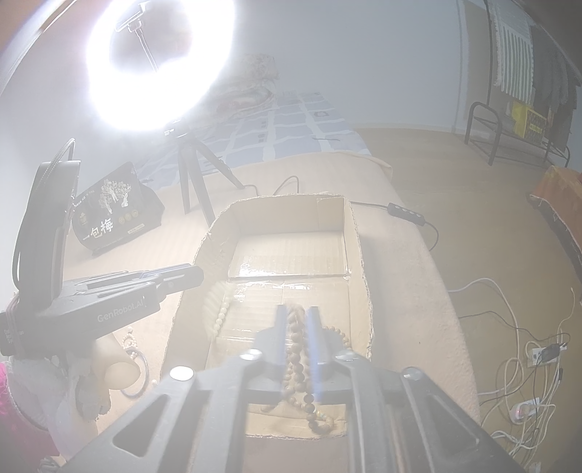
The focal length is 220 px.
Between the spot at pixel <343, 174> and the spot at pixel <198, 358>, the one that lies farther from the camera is the spot at pixel <343, 174>.
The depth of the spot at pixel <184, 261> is 13.2 inches.
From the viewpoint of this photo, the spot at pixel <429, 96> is 45.5 inches away.
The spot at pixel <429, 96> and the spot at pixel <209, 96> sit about 60.8 inches from each other.
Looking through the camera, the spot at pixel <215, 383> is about 2.5 inches away.
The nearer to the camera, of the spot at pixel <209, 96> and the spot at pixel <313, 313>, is the spot at pixel <313, 313>.
